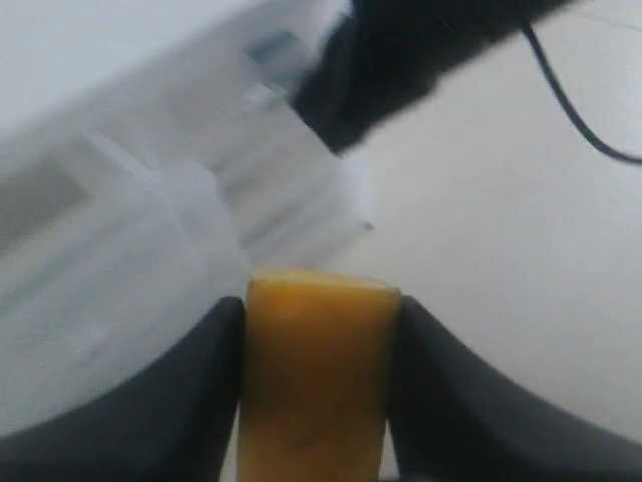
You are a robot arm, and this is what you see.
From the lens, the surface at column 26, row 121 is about 11.2 inches away.
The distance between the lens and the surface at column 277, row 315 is 4.2 inches.
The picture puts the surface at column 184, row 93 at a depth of 12.1 inches.
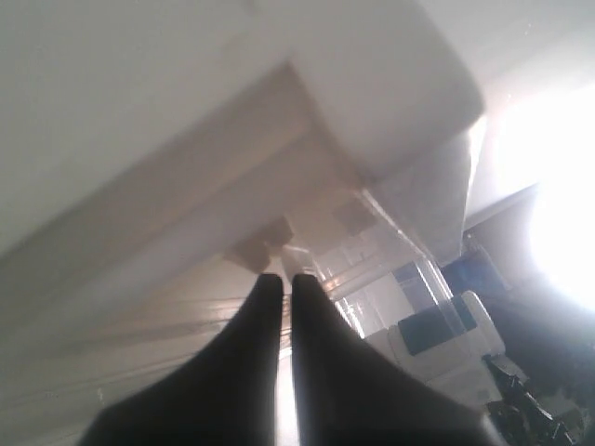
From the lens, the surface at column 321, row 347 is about 3.1 inches away.
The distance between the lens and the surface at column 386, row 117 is 2.4 inches.
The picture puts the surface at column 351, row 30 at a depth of 2.5 inches.
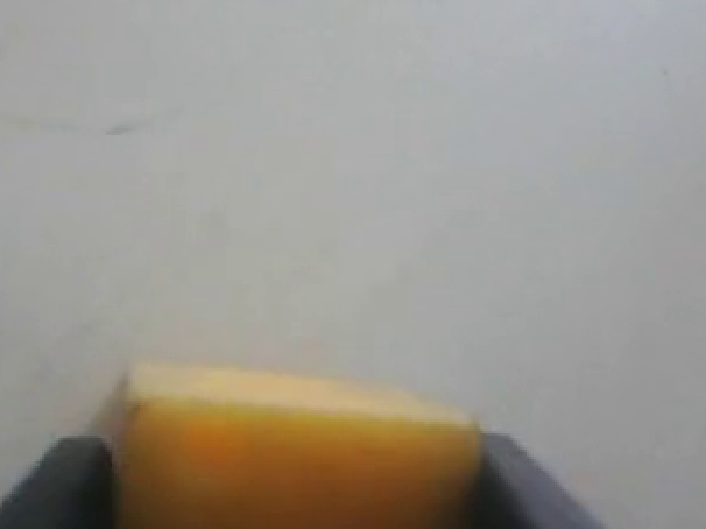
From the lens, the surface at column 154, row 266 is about 5.9 inches away.
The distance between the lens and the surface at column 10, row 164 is 5.9 inches.
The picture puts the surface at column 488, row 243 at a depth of 6.5 inches.
